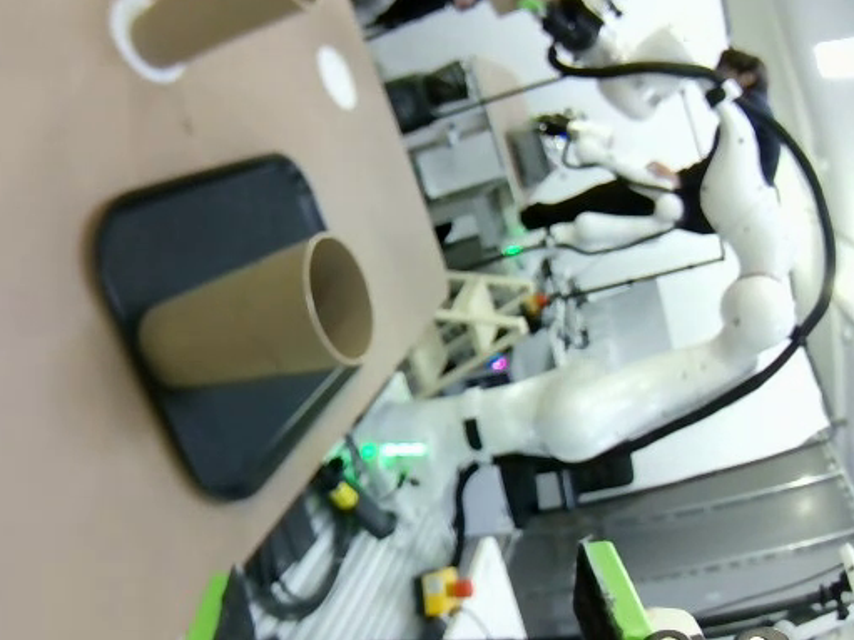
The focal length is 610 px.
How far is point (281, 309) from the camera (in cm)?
35.7
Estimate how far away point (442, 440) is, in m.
0.988
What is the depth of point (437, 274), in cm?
104.8
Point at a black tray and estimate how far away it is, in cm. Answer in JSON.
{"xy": [186, 231], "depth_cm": 49.4}
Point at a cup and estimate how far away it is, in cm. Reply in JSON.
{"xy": [286, 314], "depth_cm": 35.5}
